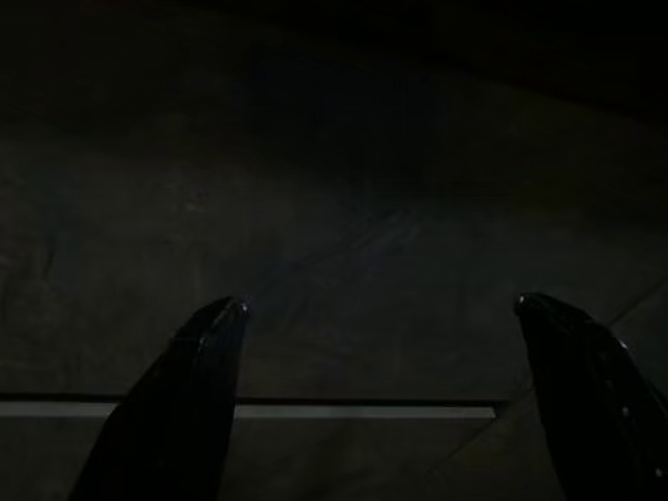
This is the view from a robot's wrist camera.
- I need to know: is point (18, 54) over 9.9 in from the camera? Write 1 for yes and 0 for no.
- 0
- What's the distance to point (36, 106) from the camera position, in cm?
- 12.4 cm
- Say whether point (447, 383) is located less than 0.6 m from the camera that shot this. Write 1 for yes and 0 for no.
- 1
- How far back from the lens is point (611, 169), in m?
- 0.170 m
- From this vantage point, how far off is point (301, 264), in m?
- 0.179 m
